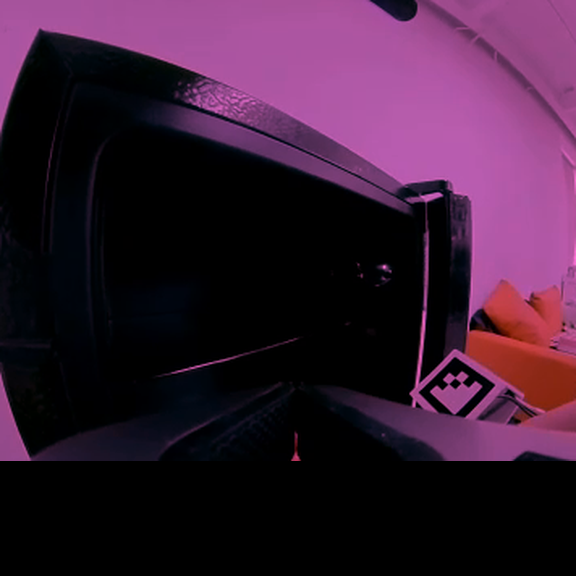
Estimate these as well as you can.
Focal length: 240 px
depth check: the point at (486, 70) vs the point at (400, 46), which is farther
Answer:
The point at (486, 70) is deeper.
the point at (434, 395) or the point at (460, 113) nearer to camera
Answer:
That's the point at (434, 395).
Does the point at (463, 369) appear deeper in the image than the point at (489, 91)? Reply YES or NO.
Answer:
NO
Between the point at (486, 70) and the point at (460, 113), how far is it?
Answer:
The distance is about 2.3 feet.
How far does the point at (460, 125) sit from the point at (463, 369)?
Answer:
About 5.0 feet apart.
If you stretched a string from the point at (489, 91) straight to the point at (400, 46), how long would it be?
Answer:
~2.9 feet
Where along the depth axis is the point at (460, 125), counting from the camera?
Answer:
Estimated at 4.0 feet.
